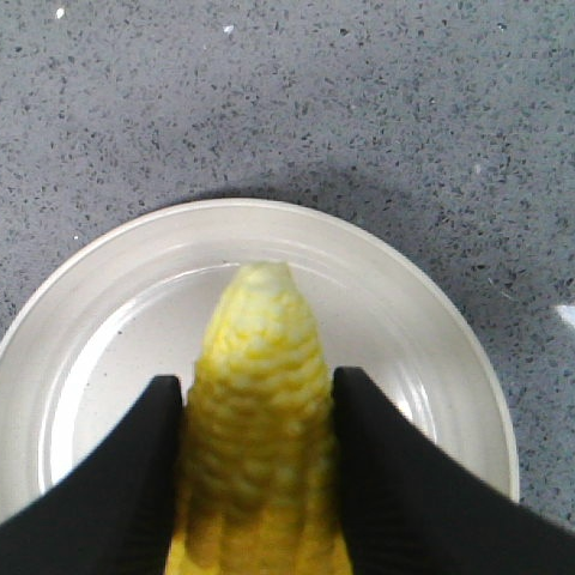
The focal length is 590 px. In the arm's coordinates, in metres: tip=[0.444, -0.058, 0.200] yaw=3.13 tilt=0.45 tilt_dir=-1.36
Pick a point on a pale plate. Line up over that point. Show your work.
Pale plate: pixel (119, 316)
Where the gripper would land: (257, 410)
Offset right in the image ≈ -0.065 m
Offset up in the image ≈ 0.014 m
Image right, in the arm's axes = (cos(yaw), sin(yaw)) = (cos(3.13), sin(3.13)) = (-1.000, 0.012)
Image up, in the arm's axes = (-sin(yaw), cos(yaw)) = (-0.012, -1.000)
Move = offset right × image right + offset up × image up = -0.065 × (-1.000, 0.012) + 0.014 × (-0.012, -1.000) = (0.065, -0.015) m
New position = tip + move = (0.444, -0.058) + (0.065, -0.015) = (0.509, -0.073) m
Distance to move = √(0.065² + (-0.015)²) = 0.067 m
Lined up already (within 0.02 m)? 0.067 ≥ 0.02, so no
